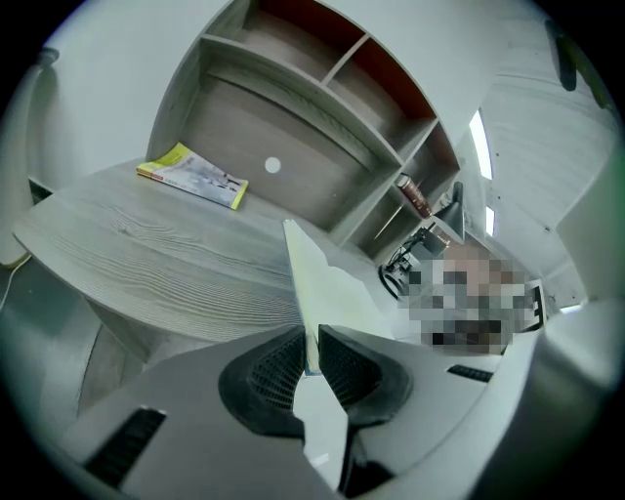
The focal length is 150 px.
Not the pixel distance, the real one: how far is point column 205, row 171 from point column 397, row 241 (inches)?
Looks like 29.2 in.
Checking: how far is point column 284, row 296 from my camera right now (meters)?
Looks like 0.210 m.
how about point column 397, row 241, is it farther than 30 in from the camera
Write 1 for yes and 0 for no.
0
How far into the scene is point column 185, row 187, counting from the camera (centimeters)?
Approximately 24.3 cm.
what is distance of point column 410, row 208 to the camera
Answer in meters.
Depth: 0.488 m.
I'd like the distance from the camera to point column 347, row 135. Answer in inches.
Somewhere near 15.1 in.
